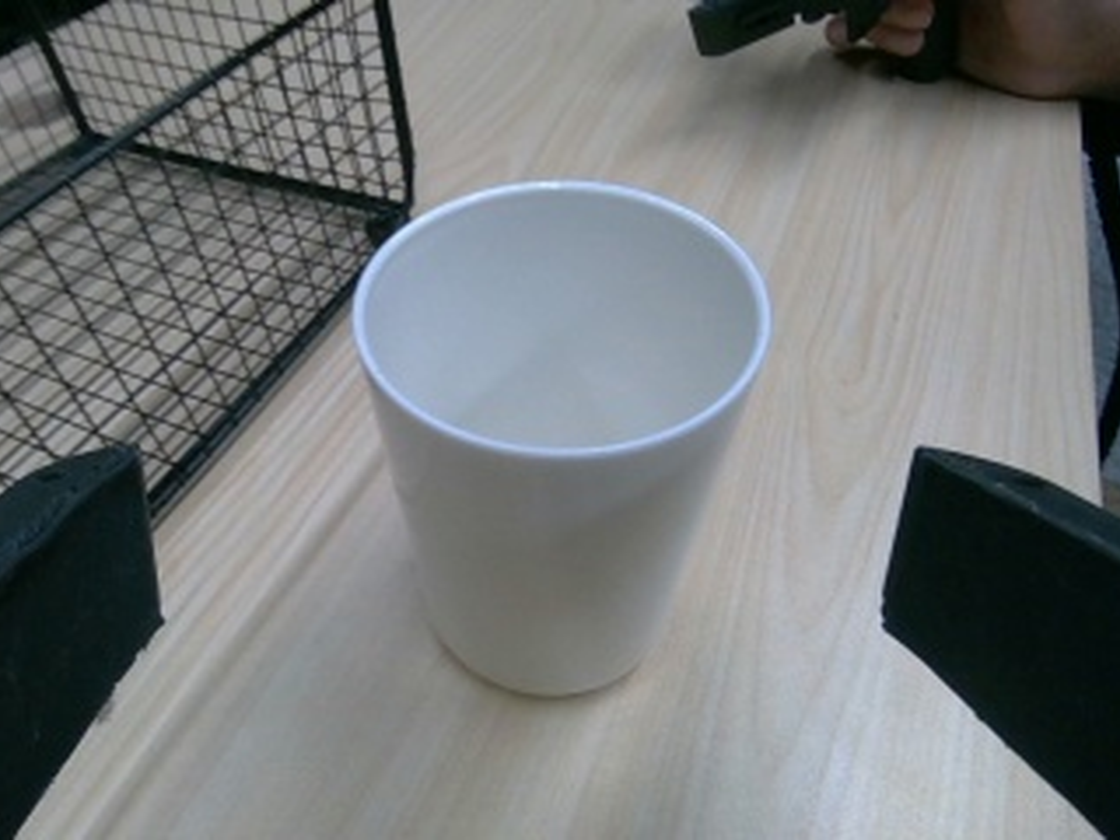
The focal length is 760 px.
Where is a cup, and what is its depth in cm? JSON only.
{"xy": [561, 306], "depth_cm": 17.6}
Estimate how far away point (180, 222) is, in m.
0.344
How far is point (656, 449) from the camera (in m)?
0.110
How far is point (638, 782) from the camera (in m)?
0.172
